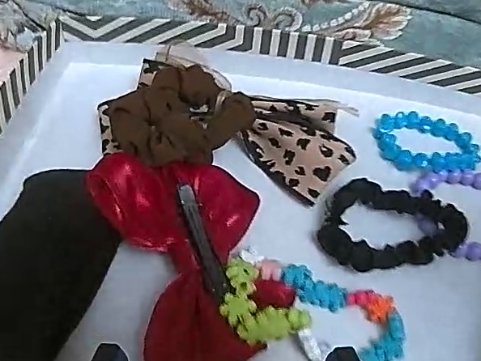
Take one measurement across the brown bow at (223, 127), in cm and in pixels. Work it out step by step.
True size ≈ 12.4 cm
Edges: (113, 100), (354, 159)
Size in pixels = √((354 - 113)² + (159 - 100)²) = 248 px
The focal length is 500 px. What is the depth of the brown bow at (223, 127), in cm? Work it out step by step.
Depth = focal length · true size / size in pixels = 500 · 12.4 / 248 = 25.0 cm
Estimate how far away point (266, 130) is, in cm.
25.4
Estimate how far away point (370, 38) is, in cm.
33.4
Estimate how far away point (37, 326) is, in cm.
16.2
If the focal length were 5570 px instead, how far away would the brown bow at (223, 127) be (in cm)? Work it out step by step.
Depth = focal length · true size / size in pixels = 5570 · 12.4 / 248 = 278.5 cm
